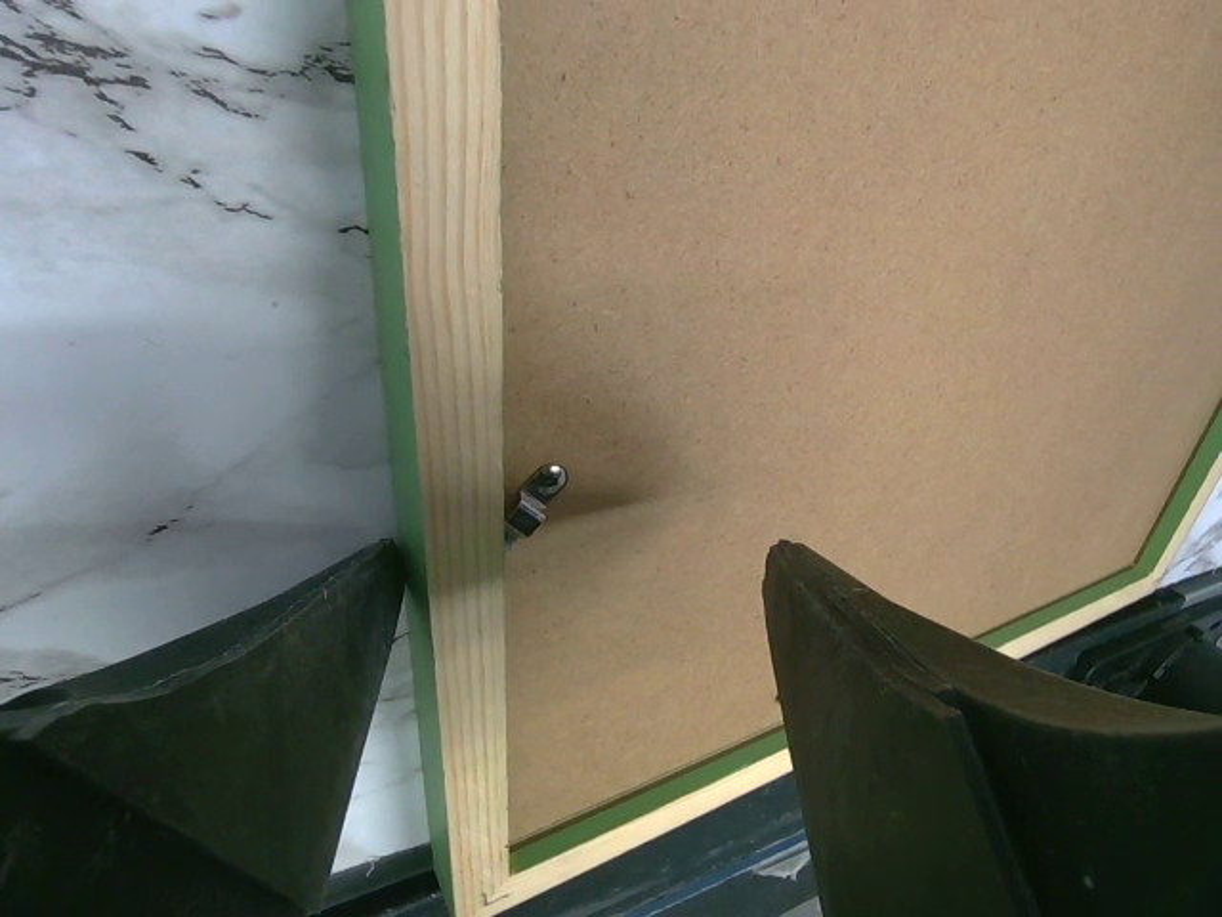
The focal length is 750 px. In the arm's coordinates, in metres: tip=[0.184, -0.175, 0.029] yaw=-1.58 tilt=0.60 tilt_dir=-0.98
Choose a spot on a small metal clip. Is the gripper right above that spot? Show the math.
Small metal clip: at (537, 501)
Where the gripper would land: (552, 523)
Offset right in the image ≈ -0.004 m
Offset up in the image ≈ 0.008 m
Image right, in the arm's axes = (cos(yaw), sin(yaw)) = (cos(-1.58), sin(-1.58)) = (-0.009, -1.000)
Image up, in the arm's axes = (-sin(yaw), cos(yaw)) = (1.000, -0.009)
Move = offset right × image right + offset up × image up = -0.004 × (-0.009, -1.000) + 0.008 × (1.000, -0.009) = (0.008, 0.004) m
Goal = tip + move = (0.184, -0.175) + (0.008, 0.004) = (0.192, -0.171) m
Length of the move = √(0.008² + 0.004²) = 0.009 m
Lined up (within 0.02 m)? 0.009 < 0.02, so yes
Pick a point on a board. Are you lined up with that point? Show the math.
Board: at (860, 344)
Where the gripper would land: (552, 523)
Offset right in the image ≈ 0.084 m
Offset up in the image ≈ 0.025 m
Image right, in the arm's axes = (cos(yaw), sin(yaw)) = (cos(-1.58), sin(-1.58)) = (-0.009, -1.000)
Image up, in the arm's axes = (-sin(yaw), cos(yaw)) = (1.000, -0.009)
Move = offset right × image right + offset up × image up = 0.084 × (-0.009, -1.000) + 0.025 × (1.000, -0.009) = (0.024, -0.084) m
Goal = tip + move = (0.184, -0.175) + (0.024, -0.084) = (0.208, -0.259) m
Length of the move = √(0.024² + (-0.084)²) = 0.087 m
Lined up (within 0.02 m)? 0.087 ≥ 0.02, so no
